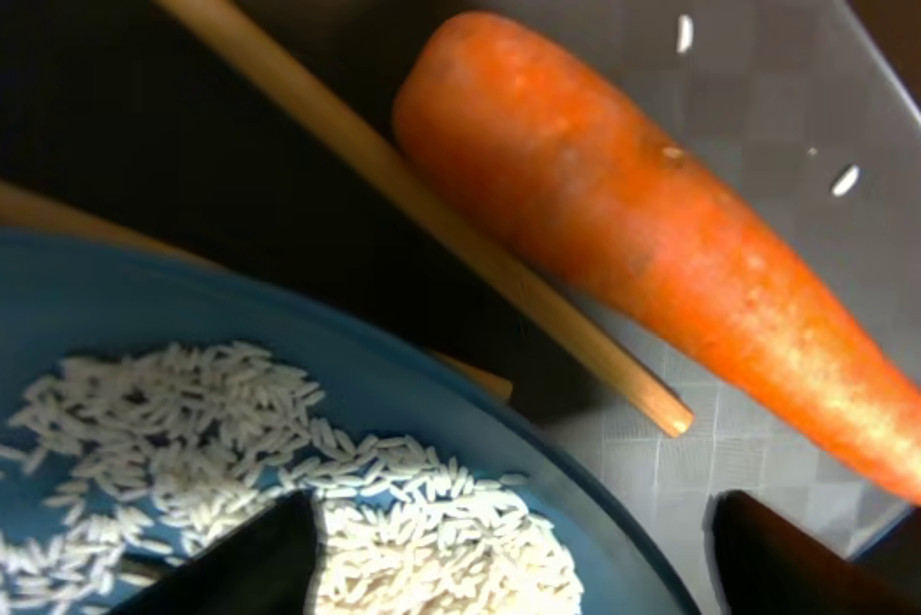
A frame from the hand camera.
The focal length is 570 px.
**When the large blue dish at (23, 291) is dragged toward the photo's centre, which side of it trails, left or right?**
left

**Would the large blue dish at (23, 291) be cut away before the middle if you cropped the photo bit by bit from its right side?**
no

